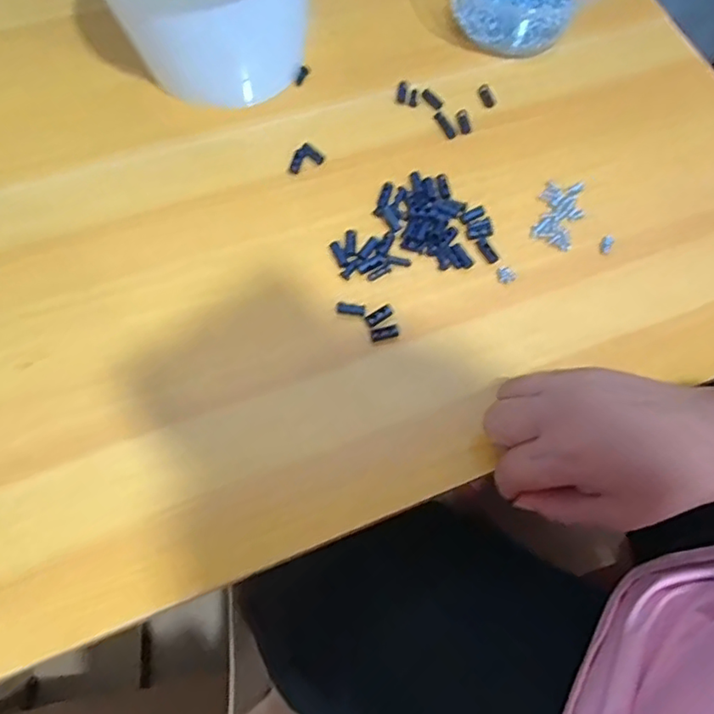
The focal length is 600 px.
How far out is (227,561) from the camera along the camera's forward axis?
1.076 ft

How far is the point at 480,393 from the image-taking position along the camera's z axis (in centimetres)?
36.4

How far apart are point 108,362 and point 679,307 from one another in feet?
1.218

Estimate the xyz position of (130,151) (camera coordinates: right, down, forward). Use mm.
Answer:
(-160, -148, 436)

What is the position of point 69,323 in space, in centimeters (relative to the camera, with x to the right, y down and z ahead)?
(-17.8, -2.2, 38.9)

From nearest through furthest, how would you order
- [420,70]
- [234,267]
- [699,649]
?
[699,649], [234,267], [420,70]

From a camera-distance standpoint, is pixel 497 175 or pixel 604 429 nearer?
pixel 604 429

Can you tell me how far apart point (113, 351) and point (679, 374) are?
0.361 metres

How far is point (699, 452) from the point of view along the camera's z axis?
27.0cm

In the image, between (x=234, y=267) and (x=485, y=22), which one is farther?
(x=485, y=22)

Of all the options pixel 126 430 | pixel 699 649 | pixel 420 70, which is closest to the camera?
pixel 699 649

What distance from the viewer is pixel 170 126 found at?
1.457 feet

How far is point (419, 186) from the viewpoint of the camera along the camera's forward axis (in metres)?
0.418

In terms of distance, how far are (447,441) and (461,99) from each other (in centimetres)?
26.9

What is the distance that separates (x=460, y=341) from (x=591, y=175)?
16.9 centimetres

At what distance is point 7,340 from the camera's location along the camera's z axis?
1.262 ft

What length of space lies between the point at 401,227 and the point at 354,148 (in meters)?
0.081

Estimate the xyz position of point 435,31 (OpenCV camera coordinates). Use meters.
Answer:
(0.067, -0.273, 0.487)

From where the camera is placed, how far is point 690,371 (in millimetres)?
373

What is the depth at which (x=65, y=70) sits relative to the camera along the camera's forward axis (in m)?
0.459

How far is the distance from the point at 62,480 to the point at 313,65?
35.1cm

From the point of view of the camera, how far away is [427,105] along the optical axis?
1.479 ft

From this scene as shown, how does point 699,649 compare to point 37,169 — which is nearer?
point 699,649
